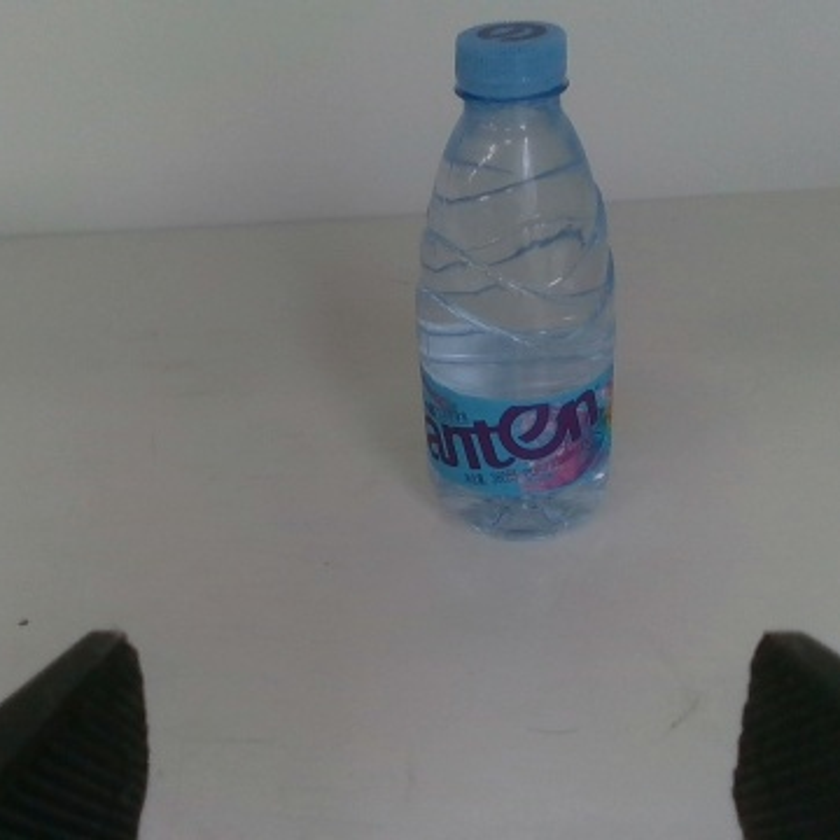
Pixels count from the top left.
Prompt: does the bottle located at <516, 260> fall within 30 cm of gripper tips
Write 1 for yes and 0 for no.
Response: 1

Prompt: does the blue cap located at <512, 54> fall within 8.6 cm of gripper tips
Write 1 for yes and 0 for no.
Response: 0

